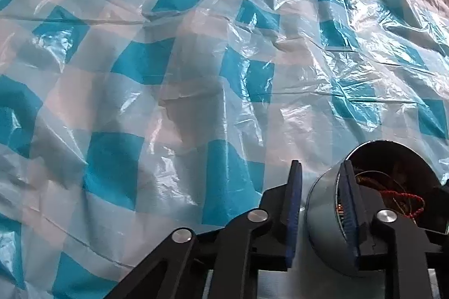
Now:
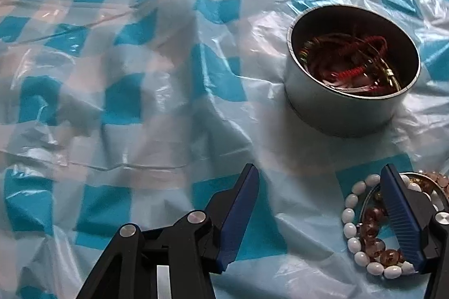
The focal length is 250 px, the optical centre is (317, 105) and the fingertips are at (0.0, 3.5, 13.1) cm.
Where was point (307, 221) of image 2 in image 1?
out of view
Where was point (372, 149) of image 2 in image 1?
[374, 292]
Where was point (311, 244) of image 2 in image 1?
out of view
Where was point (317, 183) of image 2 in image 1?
out of view
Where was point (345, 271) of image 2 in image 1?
out of view
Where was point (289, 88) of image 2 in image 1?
[312, 219]
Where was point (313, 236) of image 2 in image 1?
out of view
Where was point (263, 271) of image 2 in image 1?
out of view
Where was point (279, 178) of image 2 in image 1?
out of view
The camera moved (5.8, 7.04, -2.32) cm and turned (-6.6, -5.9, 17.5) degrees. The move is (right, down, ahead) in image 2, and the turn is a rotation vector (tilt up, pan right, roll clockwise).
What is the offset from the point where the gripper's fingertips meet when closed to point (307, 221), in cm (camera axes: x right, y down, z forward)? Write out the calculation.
Same point in image 1: out of view, so can't triangulate
Depth ~ 13.5 cm
Right of the camera ~ -0.6 cm
Down from the camera ~ 6.7 cm
From the fingertips = (right, down, depth) - fingertips = (-0.6, 6.7, 13.5) - (0.0, 3.5, 13.1) = (-0.6, 3.2, 0.4) cm
Between the fingers? no
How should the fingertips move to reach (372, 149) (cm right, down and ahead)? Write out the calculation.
Same point in image 1: (374, 292)
Lens distortion: too large to triangulate
Depth ~ 17.7 cm
Right of the camera = (x - centre x) * depth / focal length = (372 - 317) * 17.7 / 250 = 3.9 cm
Down from the camera = (y - centre y) * depth / focal length = (149 - 105) * 17.7 / 250 = 3.1 cm
From the fingertips = (right, down, depth) - fingertips = (3.9, 3.1, 17.7) - (0.0, 3.5, 13.1) = (3.9, -0.4, 4.6) cm
Between the fingers? no
